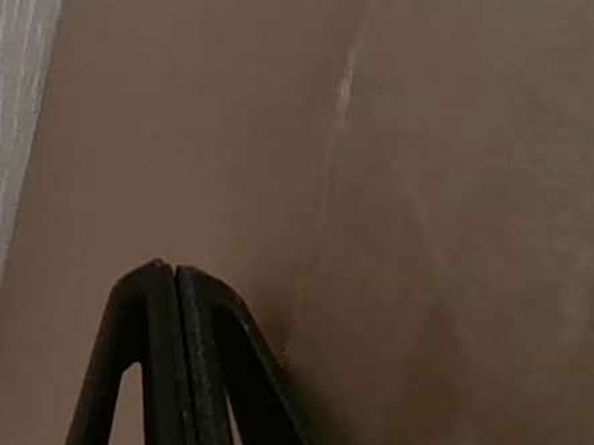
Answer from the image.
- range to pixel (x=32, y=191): 20.9 cm
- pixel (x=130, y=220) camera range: 16.8 cm
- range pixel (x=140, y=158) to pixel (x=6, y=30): 5.2 cm
